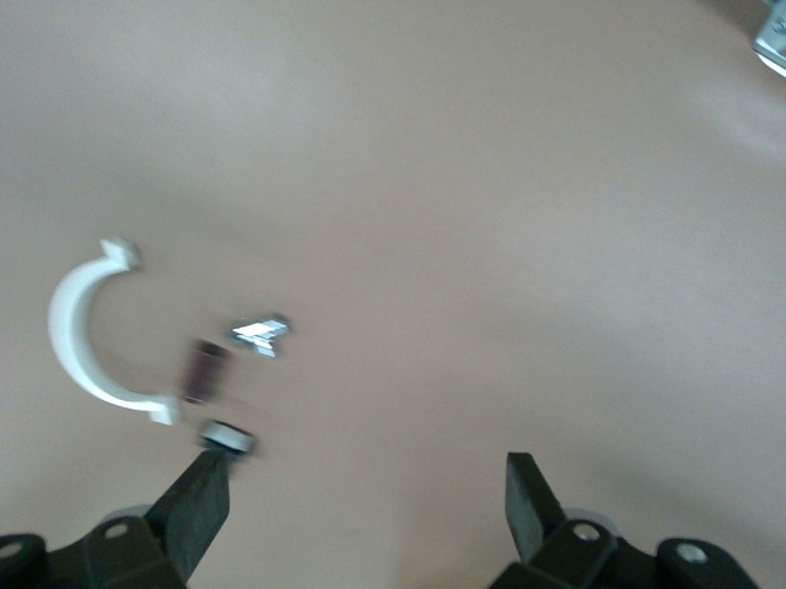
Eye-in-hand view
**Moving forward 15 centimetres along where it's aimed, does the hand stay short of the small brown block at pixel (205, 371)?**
Yep.

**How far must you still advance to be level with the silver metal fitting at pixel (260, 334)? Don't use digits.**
Thirty-three centimetres.

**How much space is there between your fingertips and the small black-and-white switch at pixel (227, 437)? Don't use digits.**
Forty centimetres.

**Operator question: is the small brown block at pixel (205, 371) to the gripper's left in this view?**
Yep.

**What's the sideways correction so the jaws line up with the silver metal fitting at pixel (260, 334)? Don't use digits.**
Left: thirteen centimetres.

